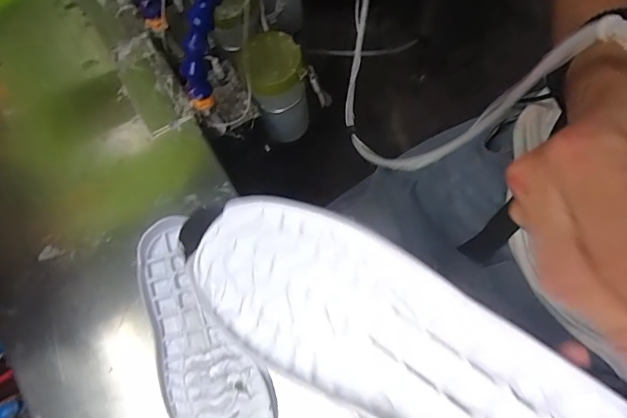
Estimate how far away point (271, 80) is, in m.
0.48
